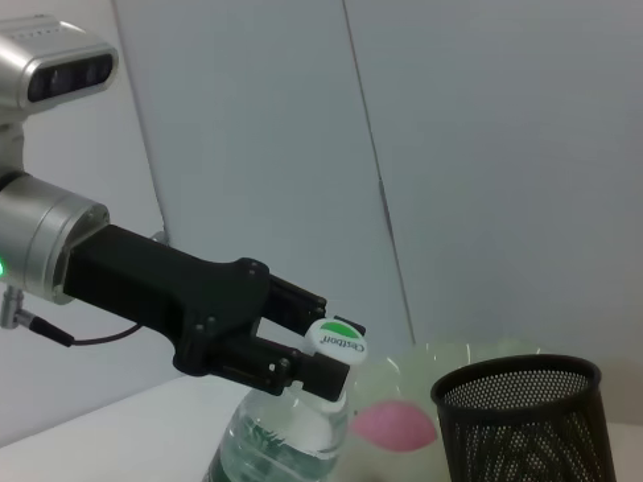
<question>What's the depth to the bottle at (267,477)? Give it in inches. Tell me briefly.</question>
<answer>16.6 inches.</answer>
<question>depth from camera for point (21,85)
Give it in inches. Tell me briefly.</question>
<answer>Its depth is about 14.2 inches.</answer>
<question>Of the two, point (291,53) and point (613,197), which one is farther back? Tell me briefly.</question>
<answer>Point (291,53) is further.</answer>
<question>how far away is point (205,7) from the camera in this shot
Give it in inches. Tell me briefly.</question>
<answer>33.0 inches.</answer>
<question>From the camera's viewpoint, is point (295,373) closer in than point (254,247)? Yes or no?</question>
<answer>yes</answer>
